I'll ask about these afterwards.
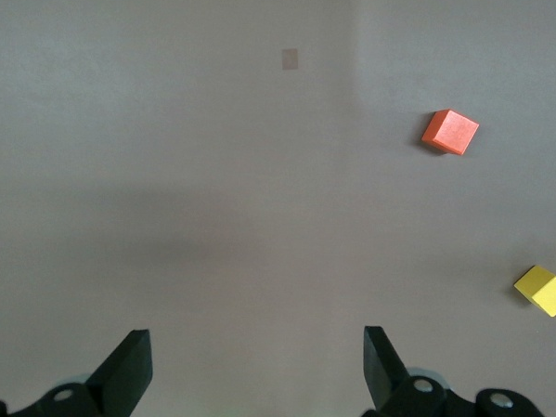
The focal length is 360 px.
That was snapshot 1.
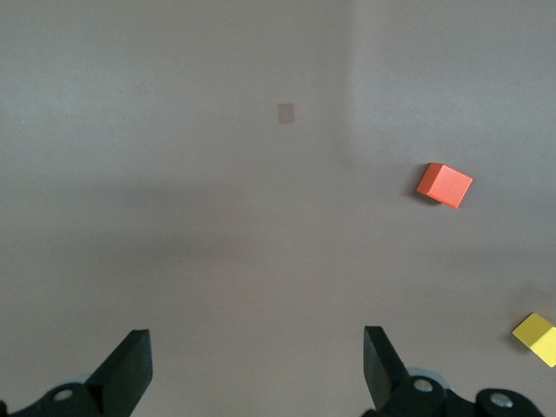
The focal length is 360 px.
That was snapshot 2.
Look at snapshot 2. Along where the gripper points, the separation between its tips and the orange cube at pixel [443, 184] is thirty-five centimetres.
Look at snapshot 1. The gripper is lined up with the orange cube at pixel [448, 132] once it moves twenty-four centimetres to the right and twelve centimetres up.
